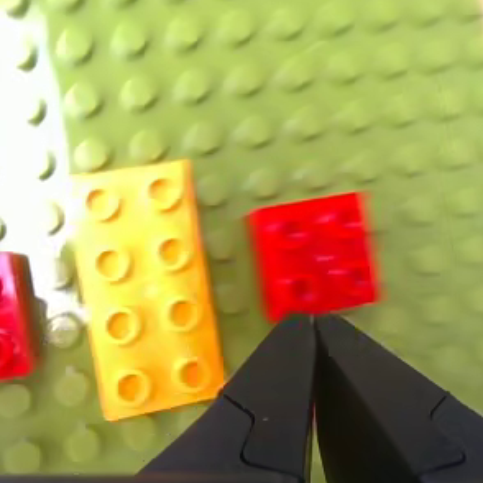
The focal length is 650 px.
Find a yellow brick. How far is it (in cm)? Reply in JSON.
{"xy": [138, 242], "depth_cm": 17.3}
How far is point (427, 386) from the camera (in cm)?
7.8
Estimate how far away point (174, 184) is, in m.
0.174
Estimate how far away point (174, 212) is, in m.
0.175
